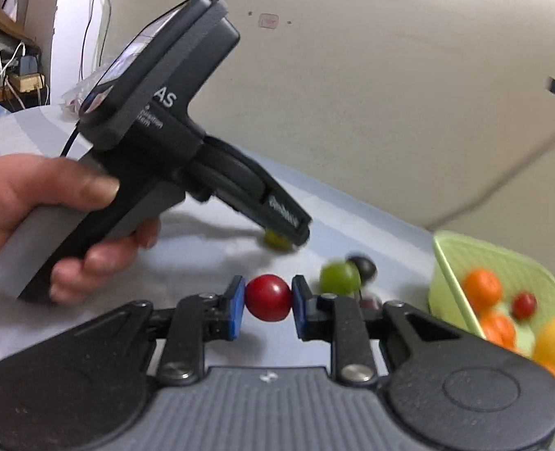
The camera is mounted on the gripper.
[request] Between the surface at x=255, y=348 and the surface at x=338, y=222, what's the distance?
a. 284 mm
b. 200 mm
[reply] b. 200 mm
[request] the surface at x=451, y=74 further from lens than the surface at x=214, y=112
a. Yes
b. No
[reply] b. No
[request] What's the camera's distance to the surface at x=389, y=236?
a. 192 mm
b. 340 mm
[reply] b. 340 mm
